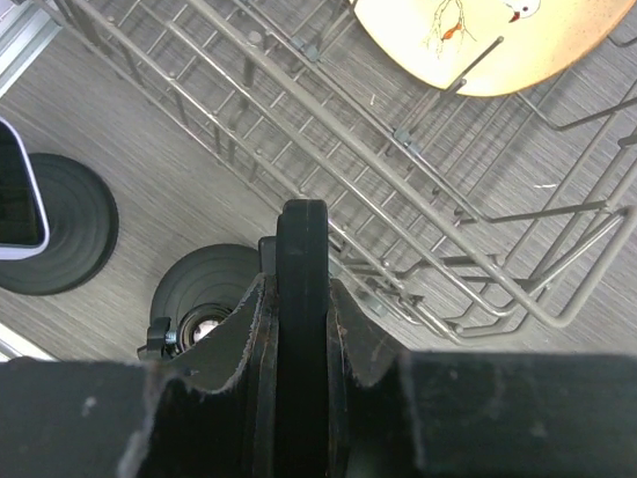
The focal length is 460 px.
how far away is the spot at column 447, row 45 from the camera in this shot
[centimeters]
Depth: 35.7 centimeters.
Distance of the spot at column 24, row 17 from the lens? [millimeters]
Its depth is about 371 millimeters.
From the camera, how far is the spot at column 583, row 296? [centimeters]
Depth: 17.1 centimeters.
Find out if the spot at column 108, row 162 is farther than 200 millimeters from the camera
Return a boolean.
True
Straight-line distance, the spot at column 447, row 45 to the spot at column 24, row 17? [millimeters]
Roughly 350 millimeters.
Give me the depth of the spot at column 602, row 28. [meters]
Estimated at 0.280 meters.
